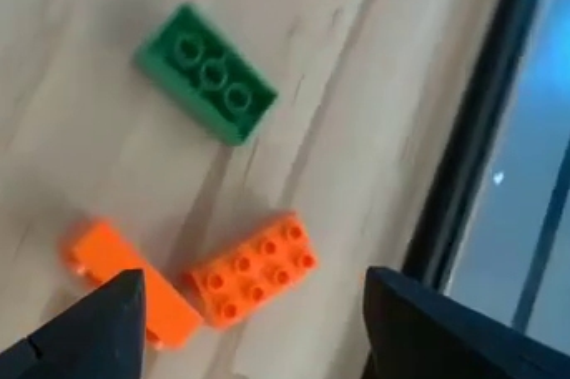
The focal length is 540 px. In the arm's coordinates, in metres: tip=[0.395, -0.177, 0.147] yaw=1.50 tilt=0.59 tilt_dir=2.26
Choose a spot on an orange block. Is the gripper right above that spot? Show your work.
Orange block: pixel (253, 271)
Where the gripper would land: (105, 250)
Gap right in the image ≈ 0.076 m
Gap up in the image ≈ -0.013 m
Image right, in the arm's axes = (cos(yaw), sin(yaw)) = (cos(1.50), sin(1.50)) = (0.071, 0.997)
Image up, in the arm's axes = (-sin(yaw), cos(yaw)) = (-0.997, 0.071)
Move = gap right * image right + gap up * image up = 0.076 * (0.071, 0.997) + (-0.013) * (-0.997, 0.071) = (0.018, 0.075) m
New position = tip + move = (0.395, -0.177) + (0.018, 0.075) = (0.413, -0.102) m
Distance to move = sqrt(0.018^2 + 0.075^2) = 0.077 m
Lined up (within 0.02 m)? 0.077 >= 0.02, so no
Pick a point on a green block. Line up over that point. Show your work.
Green block: pixel (190, 60)
Where the gripper would land: (105, 250)
Gap right in the image ≈ 0.041 m
Gap up in the image ≈ 0.086 m
Image right, in the arm's axes = (cos(yaw), sin(yaw)) = (cos(1.50), sin(1.50)) = (0.071, 0.997)
Image up, in the arm's axes = (-sin(yaw), cos(yaw)) = (-0.997, 0.071)
Move = gap right * image right + gap up * image up = 0.041 * (0.071, 0.997) + 0.086 * (-0.997, 0.071) = (-0.083, 0.047) m
New position = tip + move = (0.395, -0.177) + (-0.083, 0.047) = (0.312, -0.130) m
Distance to move = sqrt((-0.083)^2 + 0.047^2) = 0.095 m
Lined up before the move (within 0.02 m)? 0.095 >= 0.02, so no
